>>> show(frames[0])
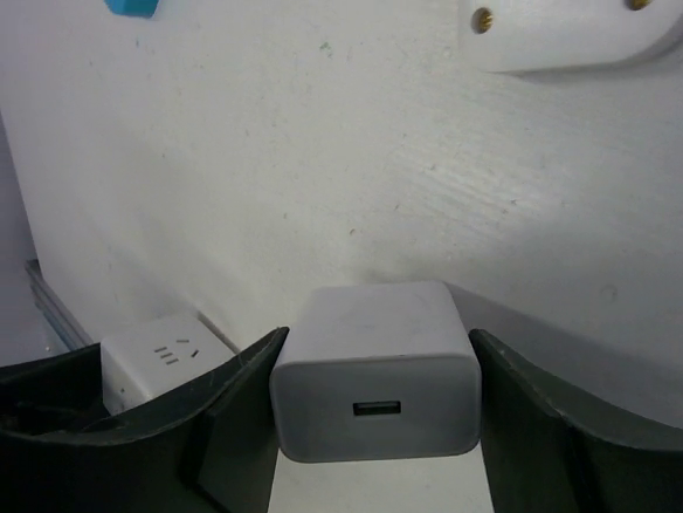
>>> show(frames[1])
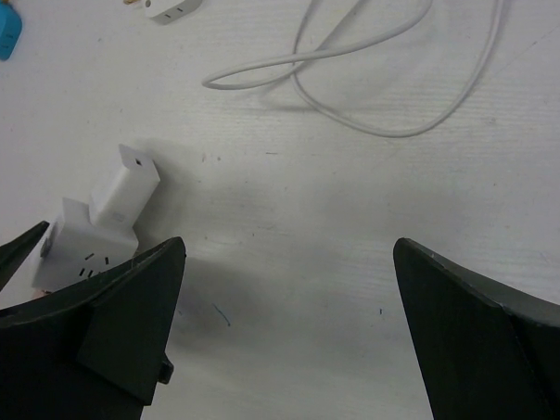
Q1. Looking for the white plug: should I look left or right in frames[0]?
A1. right

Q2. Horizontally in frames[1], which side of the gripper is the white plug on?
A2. left

